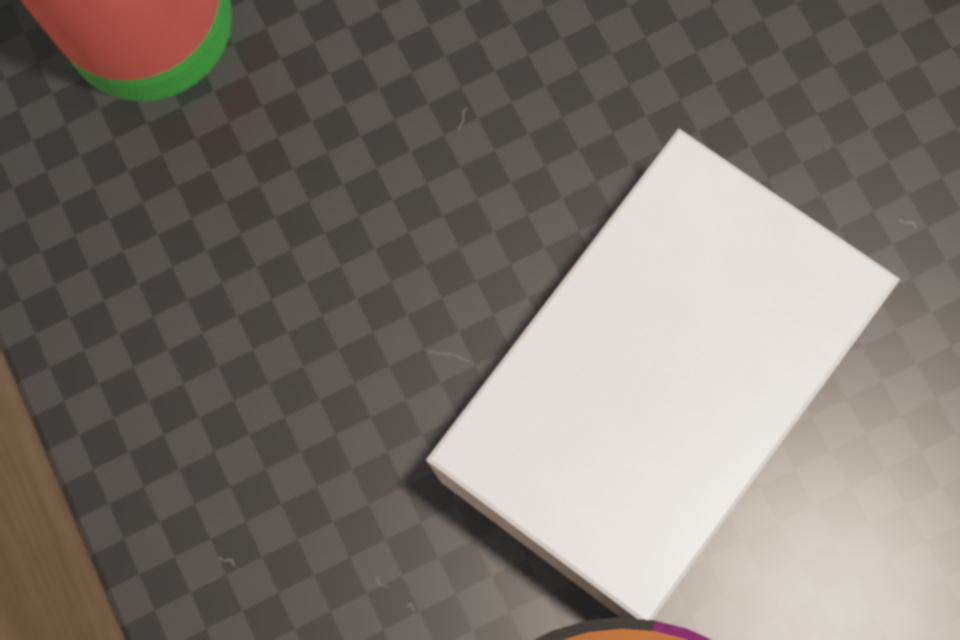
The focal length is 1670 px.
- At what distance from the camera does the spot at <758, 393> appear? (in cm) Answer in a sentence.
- The spot at <758, 393> is at a depth of 36.0 cm.
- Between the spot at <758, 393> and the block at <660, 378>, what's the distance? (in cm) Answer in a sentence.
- The direct distance between the spot at <758, 393> and the block at <660, 378> works out to 2.1 cm.
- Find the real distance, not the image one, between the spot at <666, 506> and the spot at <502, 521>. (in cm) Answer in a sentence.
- The spot at <666, 506> and the spot at <502, 521> sit about 3.9 cm from each other.
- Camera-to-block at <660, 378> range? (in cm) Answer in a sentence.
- The block at <660, 378> appears at a camera distance of 36.2 cm.
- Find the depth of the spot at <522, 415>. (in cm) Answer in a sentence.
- Looking through the camera, the spot at <522, 415> is about 36.2 cm away.
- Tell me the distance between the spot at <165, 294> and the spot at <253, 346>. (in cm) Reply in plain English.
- Straight-line distance, the spot at <165, 294> to the spot at <253, 346>: 2.6 cm.
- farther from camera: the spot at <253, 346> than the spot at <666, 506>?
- yes
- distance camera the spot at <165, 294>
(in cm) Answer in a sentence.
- The range from the camera to the spot at <165, 294> is 41.4 cm.
